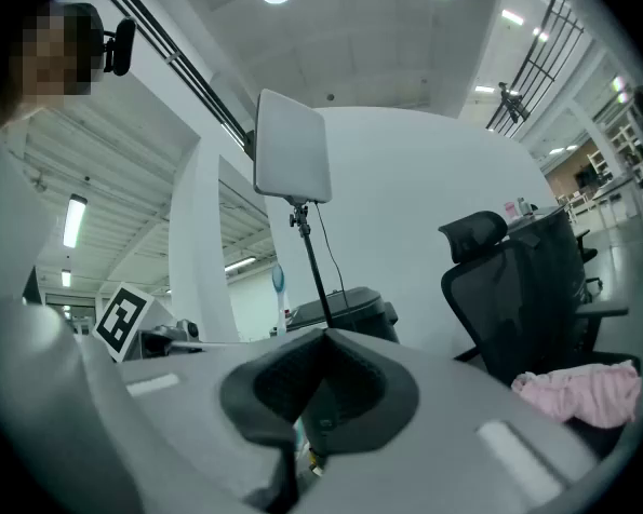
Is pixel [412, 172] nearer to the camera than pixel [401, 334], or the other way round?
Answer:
Pixel [401, 334]
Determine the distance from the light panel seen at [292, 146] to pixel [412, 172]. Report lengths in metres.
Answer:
1.54 m
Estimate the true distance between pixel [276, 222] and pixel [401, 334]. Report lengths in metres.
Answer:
1.59 m
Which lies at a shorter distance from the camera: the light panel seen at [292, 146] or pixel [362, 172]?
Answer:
The light panel seen at [292, 146]
